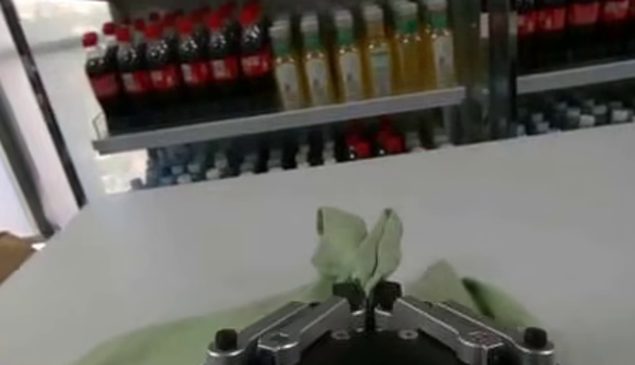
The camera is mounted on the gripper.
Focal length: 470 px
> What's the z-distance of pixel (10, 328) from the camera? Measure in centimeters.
38.6 centimeters
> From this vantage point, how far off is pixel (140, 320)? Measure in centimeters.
36.9 centimeters
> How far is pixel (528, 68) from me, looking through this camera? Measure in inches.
41.7 inches
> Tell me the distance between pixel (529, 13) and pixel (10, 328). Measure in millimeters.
1073 millimeters
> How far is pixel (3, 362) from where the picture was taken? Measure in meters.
0.351 meters
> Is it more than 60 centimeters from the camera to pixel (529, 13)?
Yes
